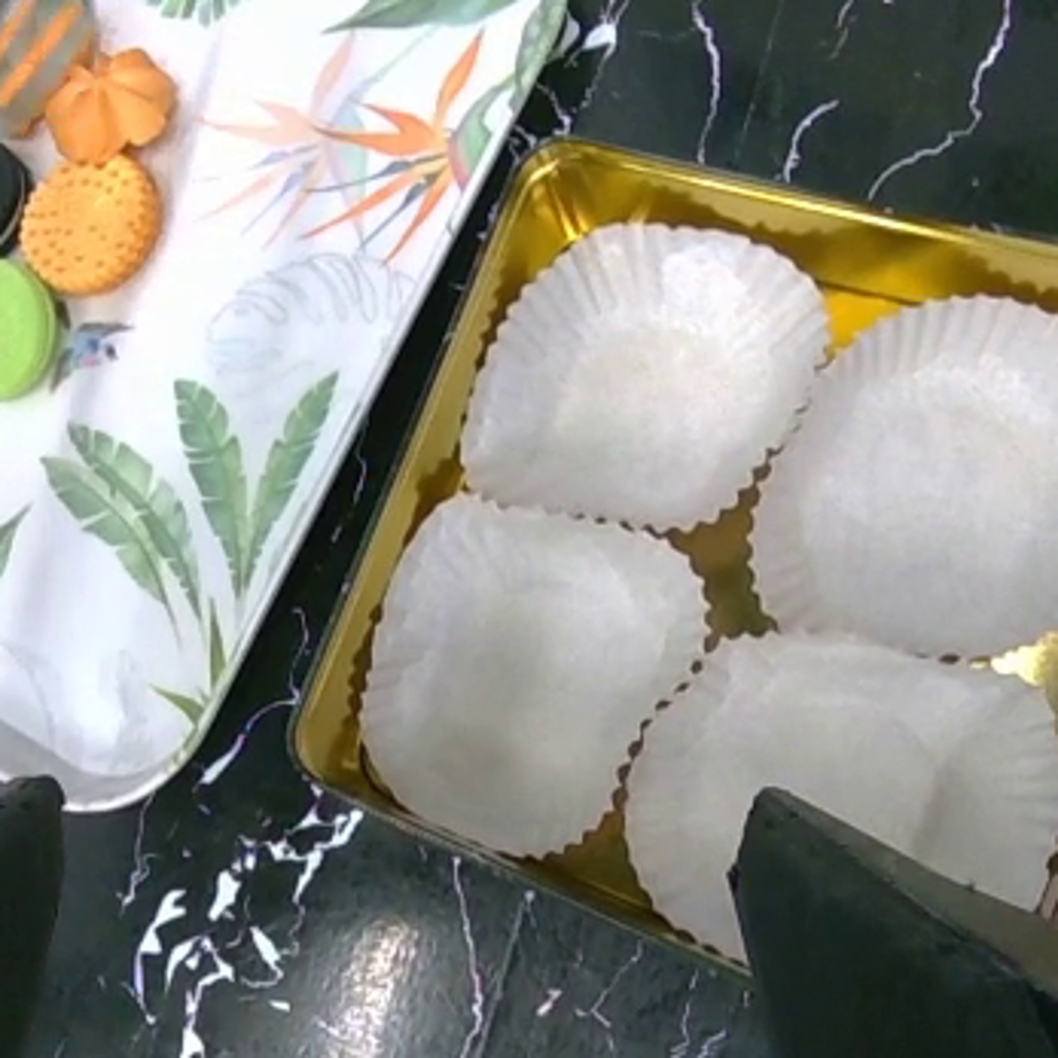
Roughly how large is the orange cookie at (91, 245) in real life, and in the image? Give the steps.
Actual span: about 4.2 cm
Edge pixels: (91, 166), (91, 294)
Span in pixels = 294 - 166 = 128 px
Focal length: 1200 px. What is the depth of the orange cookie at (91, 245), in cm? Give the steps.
Depth = focal length * actual span / span in pixels = 1200 * 4.2 / 128 = 39.4 cm
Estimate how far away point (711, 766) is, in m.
0.29
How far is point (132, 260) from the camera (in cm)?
37.5
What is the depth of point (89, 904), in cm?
36.4
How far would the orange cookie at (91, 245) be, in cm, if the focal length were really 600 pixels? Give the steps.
Depth = focal length * actual span / span in pixels = 600 * 4.2 / 128 = 19.7 cm
